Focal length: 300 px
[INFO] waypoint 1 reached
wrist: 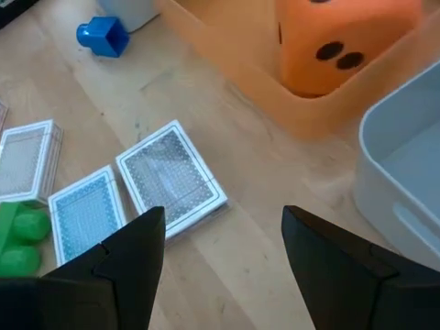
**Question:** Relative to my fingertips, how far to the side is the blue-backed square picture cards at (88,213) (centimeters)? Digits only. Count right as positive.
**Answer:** -10.0

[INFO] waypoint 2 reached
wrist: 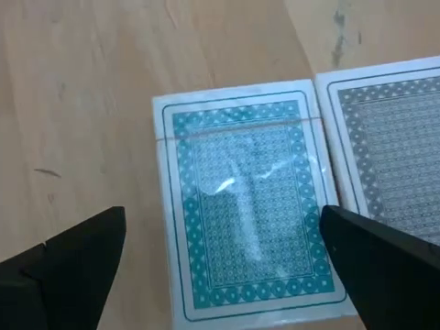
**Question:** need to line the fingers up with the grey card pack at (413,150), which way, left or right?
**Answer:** right

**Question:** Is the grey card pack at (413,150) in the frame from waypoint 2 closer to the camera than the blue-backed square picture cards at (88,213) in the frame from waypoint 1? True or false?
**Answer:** true

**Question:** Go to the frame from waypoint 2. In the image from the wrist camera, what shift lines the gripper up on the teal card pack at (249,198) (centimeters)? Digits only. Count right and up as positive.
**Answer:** +1.0, +0.5

